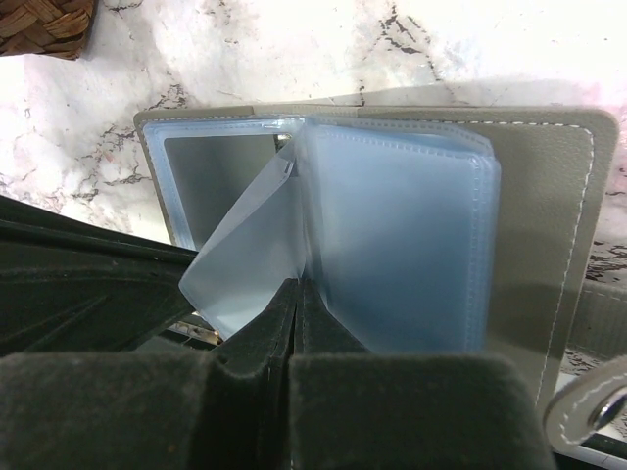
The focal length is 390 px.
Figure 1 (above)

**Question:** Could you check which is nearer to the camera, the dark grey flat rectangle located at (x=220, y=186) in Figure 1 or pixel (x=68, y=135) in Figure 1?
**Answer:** The dark grey flat rectangle located at (x=220, y=186) in Figure 1.

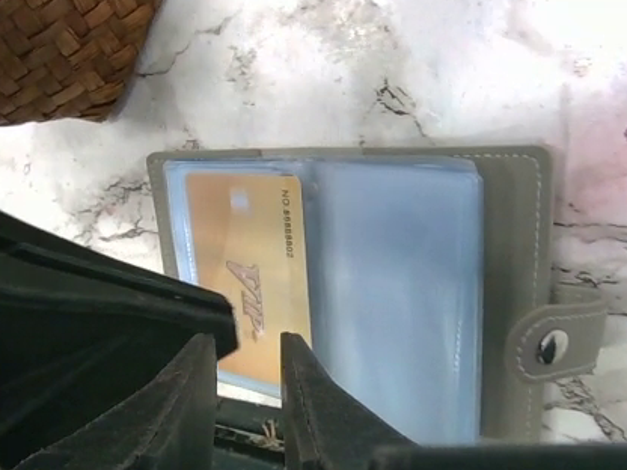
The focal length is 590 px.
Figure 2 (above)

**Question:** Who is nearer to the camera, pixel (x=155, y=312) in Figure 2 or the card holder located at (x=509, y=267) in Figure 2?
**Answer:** Pixel (x=155, y=312) in Figure 2.

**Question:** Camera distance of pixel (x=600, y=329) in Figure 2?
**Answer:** About 17.1cm.

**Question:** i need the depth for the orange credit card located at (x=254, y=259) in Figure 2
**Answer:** About 22.5cm.

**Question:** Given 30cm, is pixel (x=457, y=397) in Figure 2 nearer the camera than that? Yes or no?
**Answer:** Yes.

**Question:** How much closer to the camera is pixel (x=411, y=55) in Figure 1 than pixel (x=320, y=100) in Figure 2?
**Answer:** 10.7cm.

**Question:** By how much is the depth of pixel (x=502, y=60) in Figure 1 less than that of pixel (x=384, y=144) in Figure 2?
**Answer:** 10.8cm.

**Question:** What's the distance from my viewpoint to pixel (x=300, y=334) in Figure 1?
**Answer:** About 9.1cm.

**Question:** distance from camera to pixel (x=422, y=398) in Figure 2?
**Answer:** About 18.8cm.

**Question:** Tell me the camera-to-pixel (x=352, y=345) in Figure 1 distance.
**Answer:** About 8.3cm.

